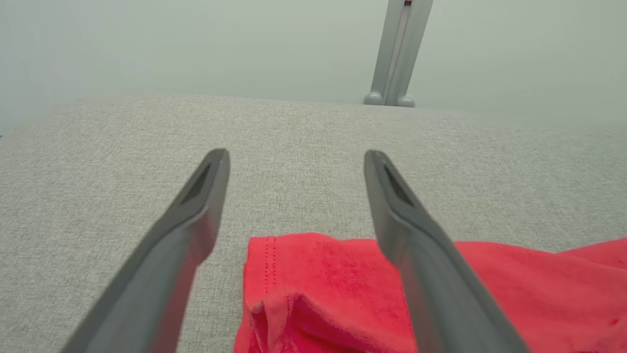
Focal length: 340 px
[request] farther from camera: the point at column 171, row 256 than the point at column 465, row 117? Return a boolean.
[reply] false
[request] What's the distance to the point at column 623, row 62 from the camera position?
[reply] 70.9 centimeters
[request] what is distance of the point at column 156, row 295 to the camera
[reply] 6.3 centimeters
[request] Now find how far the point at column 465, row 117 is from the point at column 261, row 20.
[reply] 42.2 centimeters
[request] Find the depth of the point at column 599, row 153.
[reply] 38.4 centimeters
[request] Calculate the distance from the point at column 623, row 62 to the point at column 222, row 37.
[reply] 83.5 centimeters
